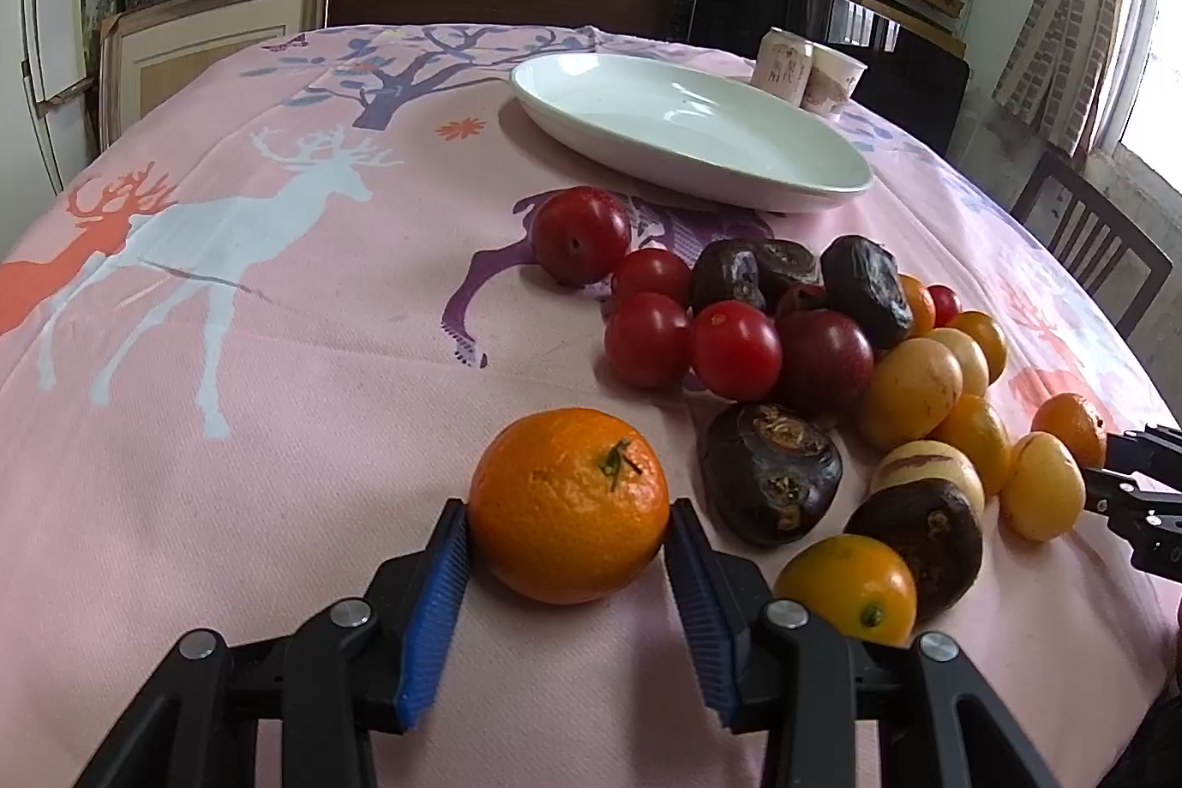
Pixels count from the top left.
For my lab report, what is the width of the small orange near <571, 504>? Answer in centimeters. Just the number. 4.3
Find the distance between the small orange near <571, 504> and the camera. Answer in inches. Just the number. 4.0
